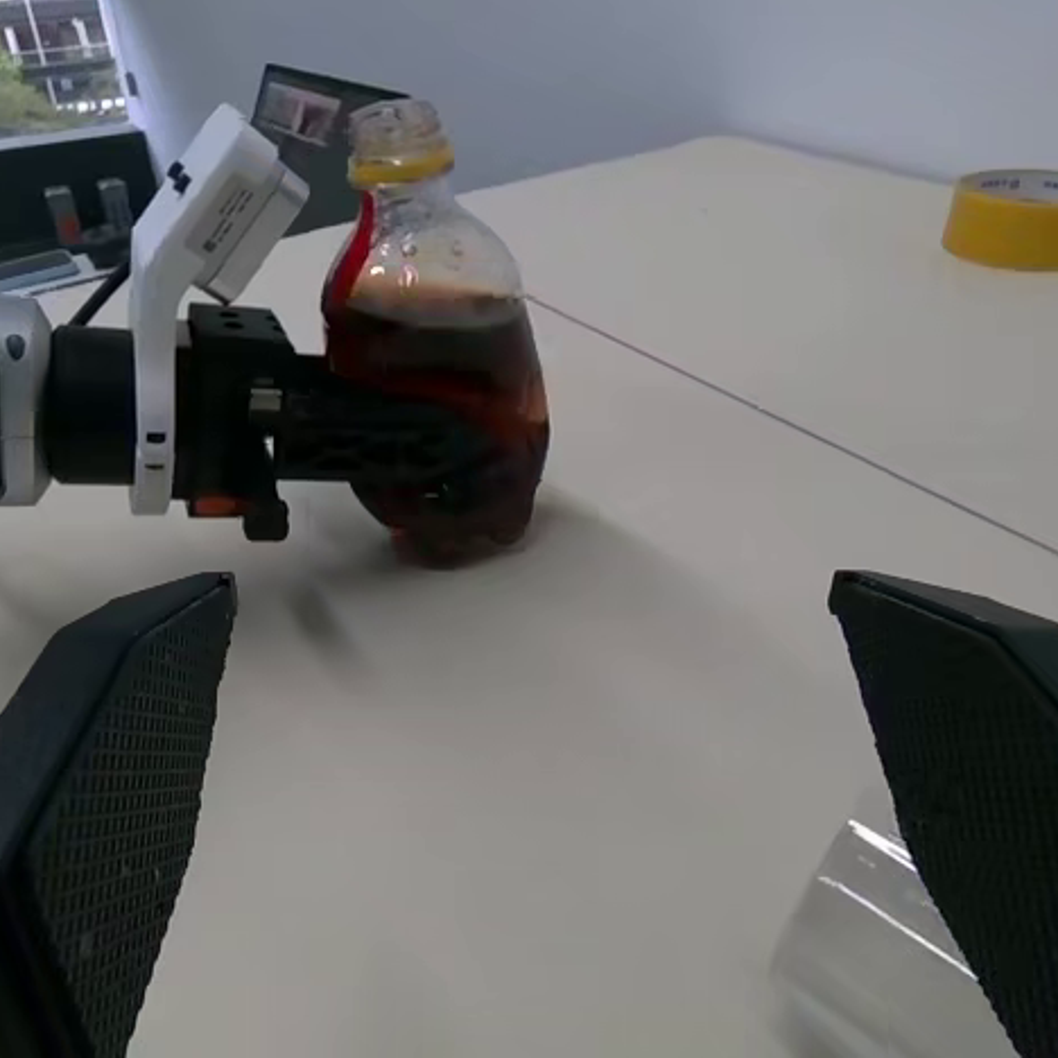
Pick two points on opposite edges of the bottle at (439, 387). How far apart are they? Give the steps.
Physical size: about 16.5 cm
Edge pixels: (381, 102), (474, 556)
Apparent size = sqrt((474 - 381)^2 + (556 - 102)^2) = 463 px
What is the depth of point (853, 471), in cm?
38.0
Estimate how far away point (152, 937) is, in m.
0.076
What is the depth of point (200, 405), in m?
0.272
